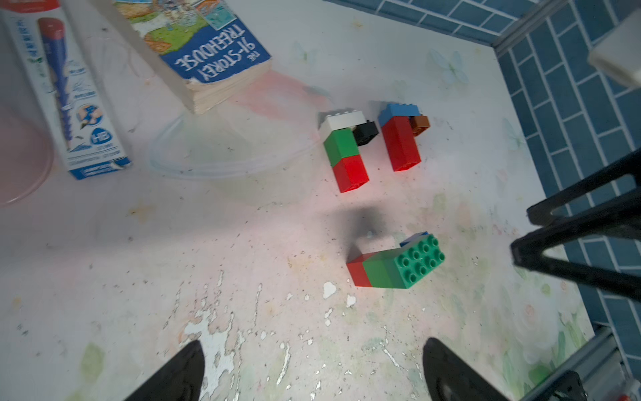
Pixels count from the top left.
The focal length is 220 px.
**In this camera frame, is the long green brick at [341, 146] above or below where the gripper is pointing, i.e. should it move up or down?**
up

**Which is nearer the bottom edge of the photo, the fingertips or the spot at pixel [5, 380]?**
the spot at pixel [5, 380]

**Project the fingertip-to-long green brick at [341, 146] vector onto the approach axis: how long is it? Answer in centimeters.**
roughly 25.6 cm

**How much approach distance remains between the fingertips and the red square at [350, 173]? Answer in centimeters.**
roughly 23.6 cm

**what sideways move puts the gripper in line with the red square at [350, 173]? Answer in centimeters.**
5.1 cm to the right

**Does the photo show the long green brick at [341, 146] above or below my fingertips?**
above

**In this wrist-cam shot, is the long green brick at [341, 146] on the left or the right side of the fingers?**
right

